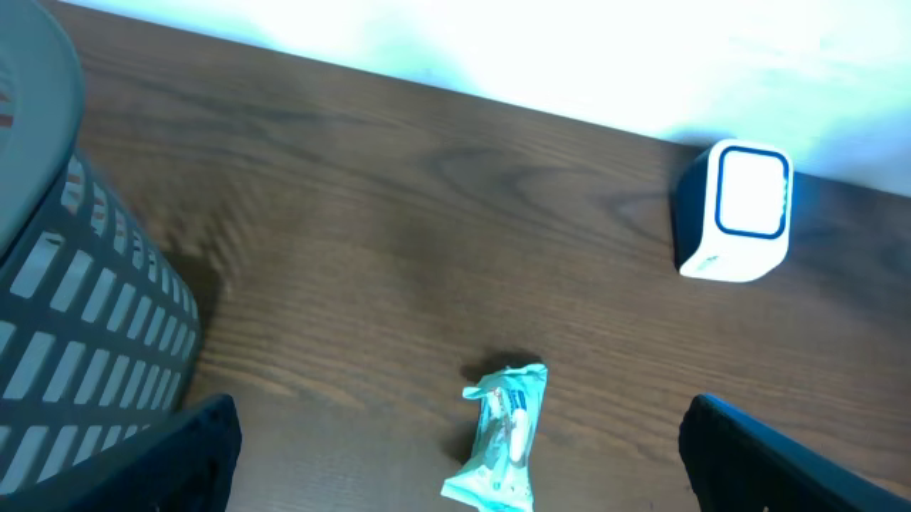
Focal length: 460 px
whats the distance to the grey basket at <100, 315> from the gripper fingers Roughly 21.9 centimeters.
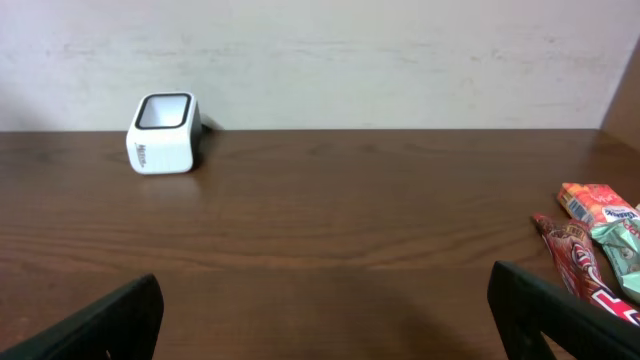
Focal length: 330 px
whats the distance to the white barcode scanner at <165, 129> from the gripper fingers Roughly 43.3 centimeters.
